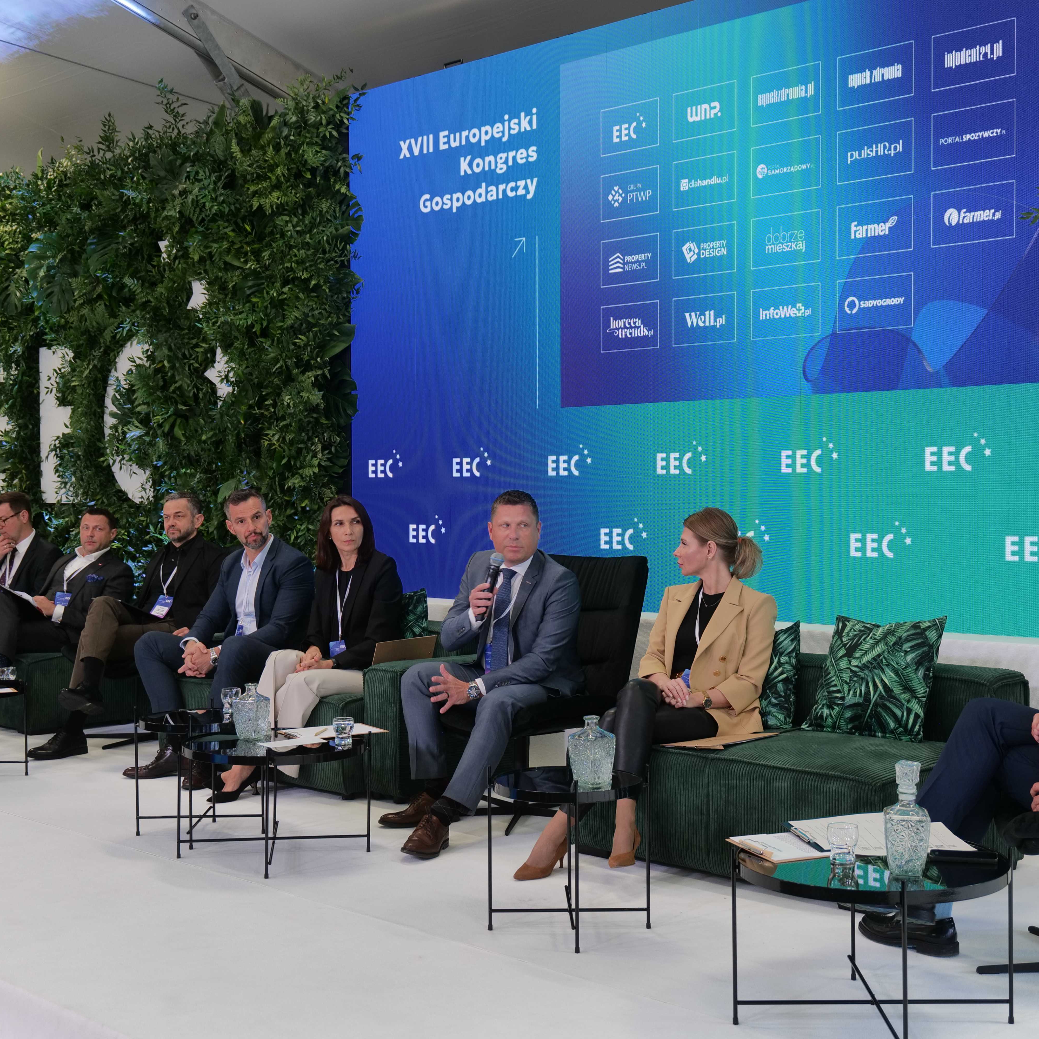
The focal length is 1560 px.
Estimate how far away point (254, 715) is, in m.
5.20
